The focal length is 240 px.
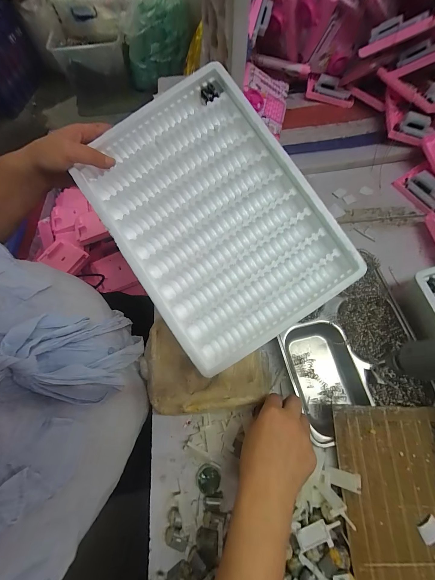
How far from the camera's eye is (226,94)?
1.060 feet

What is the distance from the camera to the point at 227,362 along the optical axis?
308 mm

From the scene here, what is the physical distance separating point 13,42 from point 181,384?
262.5 cm

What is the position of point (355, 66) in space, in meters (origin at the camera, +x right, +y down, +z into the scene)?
(0.328, -0.531, 0.552)

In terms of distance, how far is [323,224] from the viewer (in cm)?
31.1

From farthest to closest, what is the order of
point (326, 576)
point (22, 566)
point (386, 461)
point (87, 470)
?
point (386, 461)
point (326, 576)
point (87, 470)
point (22, 566)

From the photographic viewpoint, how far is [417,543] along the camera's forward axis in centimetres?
30.8

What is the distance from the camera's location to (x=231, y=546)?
9.05 inches

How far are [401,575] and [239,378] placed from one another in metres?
0.287

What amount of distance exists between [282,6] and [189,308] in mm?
614

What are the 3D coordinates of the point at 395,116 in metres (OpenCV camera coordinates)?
(0.415, -0.407, 0.546)

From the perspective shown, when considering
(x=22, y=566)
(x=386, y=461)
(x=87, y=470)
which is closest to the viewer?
(x=22, y=566)

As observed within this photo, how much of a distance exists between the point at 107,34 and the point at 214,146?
87.93 inches

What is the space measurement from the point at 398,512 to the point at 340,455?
89mm

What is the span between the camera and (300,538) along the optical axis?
29.3 centimetres

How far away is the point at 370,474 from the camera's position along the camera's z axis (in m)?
0.326

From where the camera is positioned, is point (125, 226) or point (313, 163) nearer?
point (125, 226)

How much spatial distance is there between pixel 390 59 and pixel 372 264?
0.492 meters

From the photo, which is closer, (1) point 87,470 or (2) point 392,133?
(1) point 87,470

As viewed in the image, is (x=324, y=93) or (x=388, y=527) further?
(x=324, y=93)

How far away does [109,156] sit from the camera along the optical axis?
33.2 cm

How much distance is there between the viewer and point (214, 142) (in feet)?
1.086

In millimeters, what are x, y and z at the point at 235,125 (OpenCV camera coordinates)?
(25, -229, 325)
